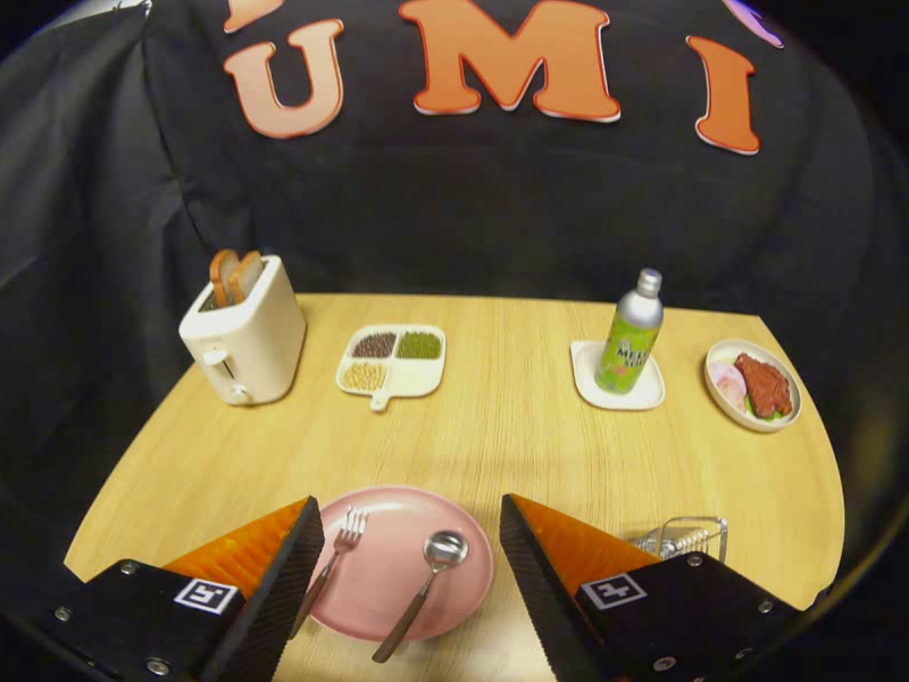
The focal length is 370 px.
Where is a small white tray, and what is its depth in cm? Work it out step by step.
Position in the image: (409, 374)
Endpoints: (338, 368), (442, 368)
Apparent size = 442 - 338 = 104 px
True size ≈ 16.1 cm
Distance from the camera = focal length · true size / apparent size = 370 · 16.1 / 104 = 57.3 cm
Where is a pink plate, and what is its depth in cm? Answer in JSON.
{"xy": [380, 573], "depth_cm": 30.9}
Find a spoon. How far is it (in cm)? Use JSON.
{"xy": [444, 550], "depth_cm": 31.7}
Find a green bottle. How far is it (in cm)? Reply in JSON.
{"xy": [642, 312], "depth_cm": 37.7}
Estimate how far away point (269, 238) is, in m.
0.835
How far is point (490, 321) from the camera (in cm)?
65.9
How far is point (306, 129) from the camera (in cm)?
59.9
